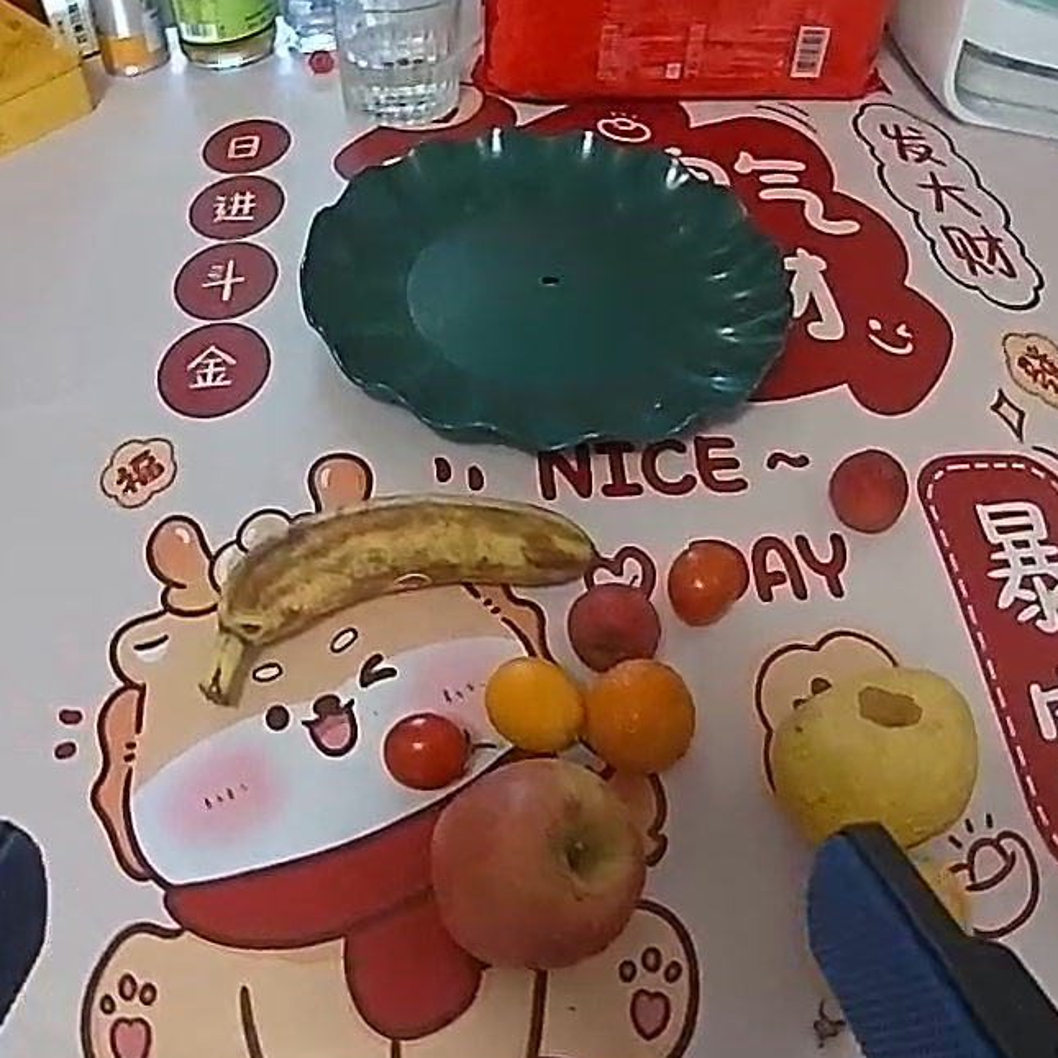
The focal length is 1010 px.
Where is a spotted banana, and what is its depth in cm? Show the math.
Location: (397, 568)
Opposite edges: (217, 629), (543, 510)
Size in the image = sqrt((543 - 217)^2 + (629 - 510)^2) = 347 px
True size ≈ 13.1 cm
Depth = focal length * true size / size in the image = 1010 * 13.1 / 347 = 38.1 cm
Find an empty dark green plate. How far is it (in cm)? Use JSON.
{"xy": [548, 284], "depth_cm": 49.5}
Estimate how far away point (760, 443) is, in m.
0.439
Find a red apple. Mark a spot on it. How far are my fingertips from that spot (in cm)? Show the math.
Where the fingertips would meet: at (412, 822), depth ≈ 13.1 cm
Red apple: at (540, 861), depth ≈ 28.2 cm
Forward = object depth - fingertip depth = 28.2 - 13.1 = 15.1 cm
Right of the fingertips ≈ 3.7 cm
Down from the fingertips ≈ 5.3 cm
Distance = sqrt(forward^2 + right^2 + down^2) = sqrt(15.1^2 + 3.7^2 + 5.3^2) = 16.4 cm
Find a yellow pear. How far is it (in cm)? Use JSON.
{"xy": [876, 747], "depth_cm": 29.2}
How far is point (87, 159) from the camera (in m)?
0.596
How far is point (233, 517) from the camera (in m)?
0.424
